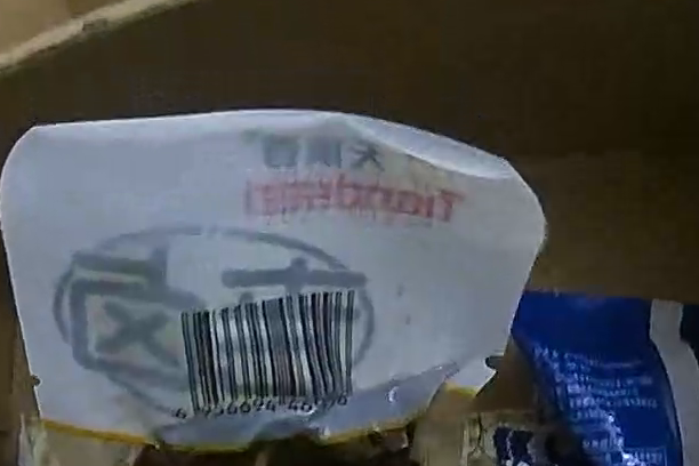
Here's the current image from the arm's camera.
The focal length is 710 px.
[request] Which one is more distant from the lens: the shiny blue snack bag at x=625, y=443 or the barcode at x=260, y=329?
[reply] the shiny blue snack bag
[request] narrower than 3 cm, the barcode at x=260, y=329?
[reply] yes
[request] What's the spatial distance between the shiny blue snack bag at x=625, y=443 and the barcode at x=260, y=329? In centimeters, please.
[reply] 9.2 cm
[request] Could you tell me how long the barcode at x=260, y=329 is in the real world? In centimeters, please.
[reply] 2.5 cm
